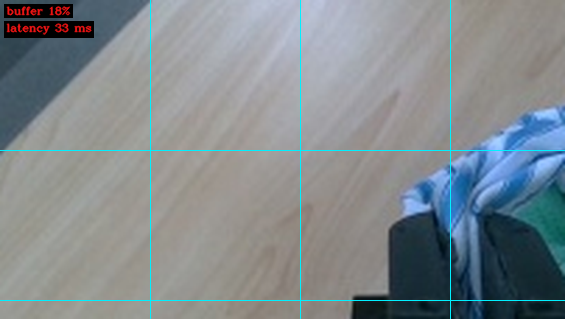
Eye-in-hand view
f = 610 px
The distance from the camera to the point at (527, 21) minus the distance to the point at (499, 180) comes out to 20.0 centimetres.
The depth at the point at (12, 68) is 141.3 centimetres.
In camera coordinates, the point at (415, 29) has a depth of 31.6 centimetres.
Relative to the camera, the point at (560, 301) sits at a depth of 6.8 centimetres.
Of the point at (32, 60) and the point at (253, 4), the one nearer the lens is the point at (253, 4).
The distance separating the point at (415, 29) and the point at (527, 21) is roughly 5.7 centimetres.
